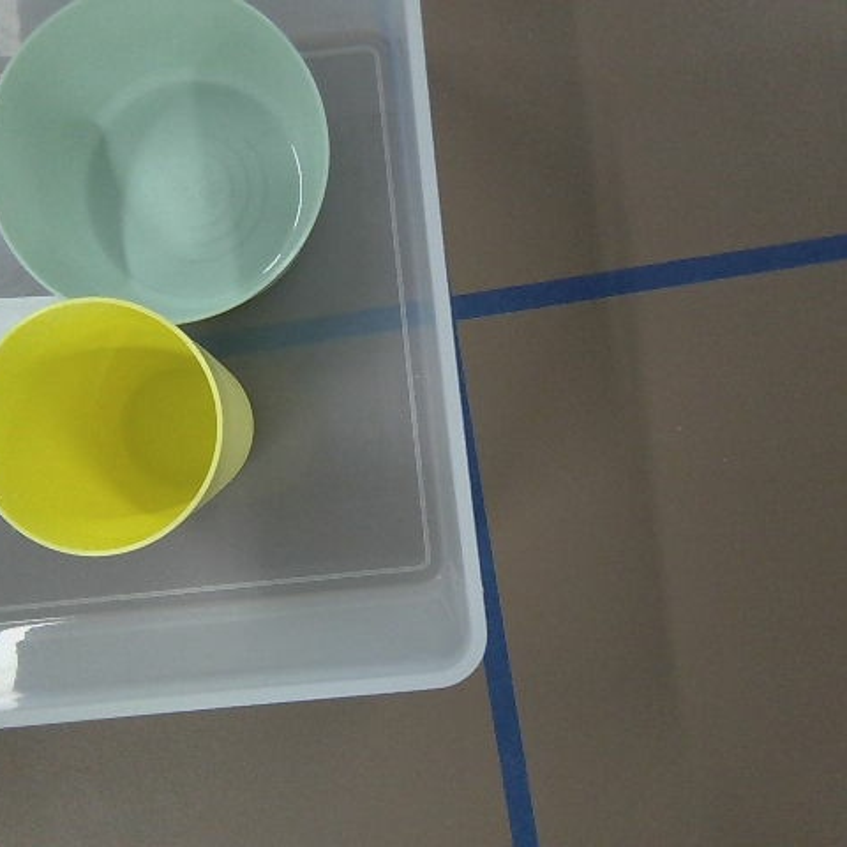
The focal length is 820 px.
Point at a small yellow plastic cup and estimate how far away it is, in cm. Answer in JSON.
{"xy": [106, 427], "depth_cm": 31.4}
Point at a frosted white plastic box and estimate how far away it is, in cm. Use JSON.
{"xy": [323, 581], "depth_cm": 32.4}
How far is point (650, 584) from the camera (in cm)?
32.3
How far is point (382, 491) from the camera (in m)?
0.324
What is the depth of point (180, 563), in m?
0.325
